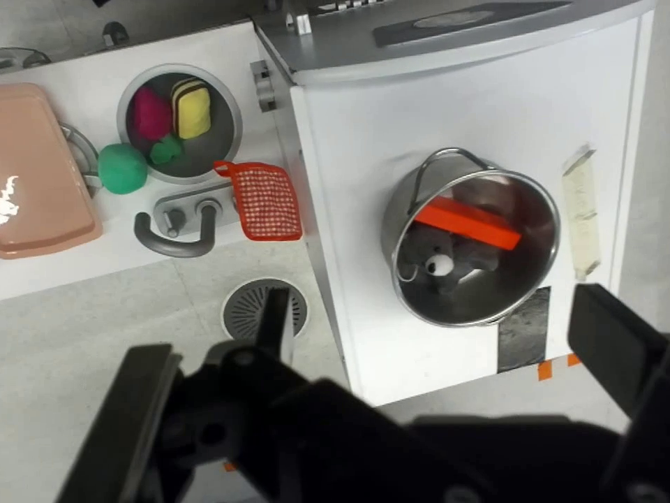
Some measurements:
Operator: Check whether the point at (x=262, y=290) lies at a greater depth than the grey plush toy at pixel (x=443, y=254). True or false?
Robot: true
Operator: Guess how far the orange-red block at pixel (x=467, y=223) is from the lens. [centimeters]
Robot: roughly 36.1 centimeters
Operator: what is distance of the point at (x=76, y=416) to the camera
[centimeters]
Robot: roughly 147.8 centimeters
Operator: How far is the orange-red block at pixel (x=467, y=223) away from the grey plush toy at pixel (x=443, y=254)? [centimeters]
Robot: roughly 2.8 centimeters
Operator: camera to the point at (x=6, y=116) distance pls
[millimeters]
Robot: roughly 635 millimeters
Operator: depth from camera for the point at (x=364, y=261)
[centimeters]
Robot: roughly 39.7 centimeters
